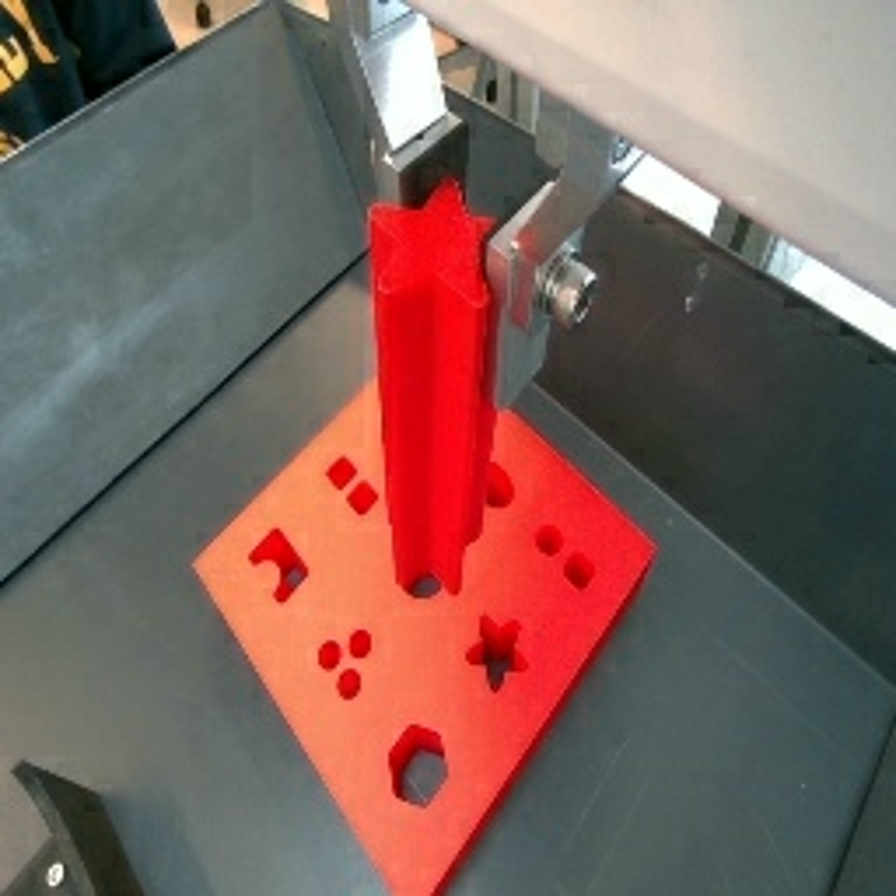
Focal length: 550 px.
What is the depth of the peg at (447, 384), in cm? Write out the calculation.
True size ≈ 2.8 cm
Edge pixels: (378, 388), (490, 383)
Size in pixels = √((490 − 378)² + (388 − 383)²) = 112 px
Distance = focal length × true size / size in pixels = 550 × 2.8 / 112 = 13.8 cm
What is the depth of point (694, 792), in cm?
34.9
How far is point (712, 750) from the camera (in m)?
0.359
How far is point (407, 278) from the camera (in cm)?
12.0
